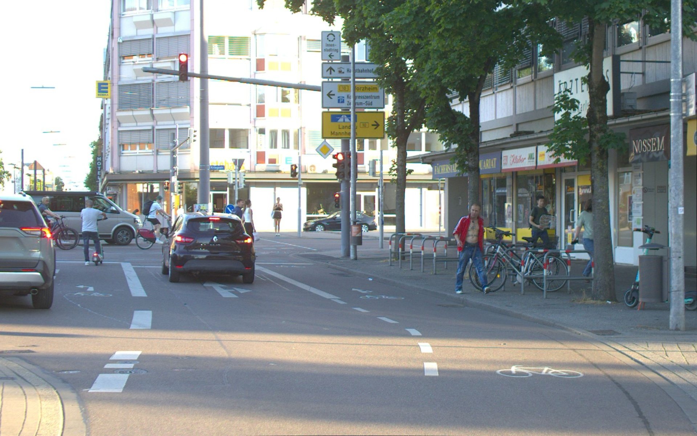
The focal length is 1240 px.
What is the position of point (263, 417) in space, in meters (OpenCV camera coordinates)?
(-0.57, 1.40, 8.58)

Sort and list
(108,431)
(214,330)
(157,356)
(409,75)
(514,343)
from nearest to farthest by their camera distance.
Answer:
(108,431) < (157,356) < (514,343) < (214,330) < (409,75)

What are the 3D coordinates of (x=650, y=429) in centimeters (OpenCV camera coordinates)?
(205, 144, 838)

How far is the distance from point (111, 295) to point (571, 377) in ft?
37.8

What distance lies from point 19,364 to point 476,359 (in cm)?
448

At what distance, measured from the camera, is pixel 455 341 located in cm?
1417

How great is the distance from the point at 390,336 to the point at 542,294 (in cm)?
766

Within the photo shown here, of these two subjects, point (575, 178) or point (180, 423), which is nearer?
point (180, 423)

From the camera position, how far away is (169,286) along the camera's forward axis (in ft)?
76.7

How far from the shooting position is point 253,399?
9325 millimetres

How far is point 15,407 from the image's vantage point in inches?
343

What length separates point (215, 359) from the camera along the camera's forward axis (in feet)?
38.4

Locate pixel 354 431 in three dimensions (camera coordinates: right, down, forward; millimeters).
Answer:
(54, 1423, 8192)

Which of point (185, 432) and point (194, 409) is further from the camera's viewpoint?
point (194, 409)

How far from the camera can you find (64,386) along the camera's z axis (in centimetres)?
997

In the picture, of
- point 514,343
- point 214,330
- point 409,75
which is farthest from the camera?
point 409,75

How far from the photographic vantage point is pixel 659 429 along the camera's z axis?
8.41 meters

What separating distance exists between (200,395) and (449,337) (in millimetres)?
5704

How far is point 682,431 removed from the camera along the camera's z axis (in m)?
8.38

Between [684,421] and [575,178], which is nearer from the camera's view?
[684,421]

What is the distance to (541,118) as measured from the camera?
116 ft

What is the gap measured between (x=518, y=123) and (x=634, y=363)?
2571 centimetres

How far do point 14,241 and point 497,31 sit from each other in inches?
347
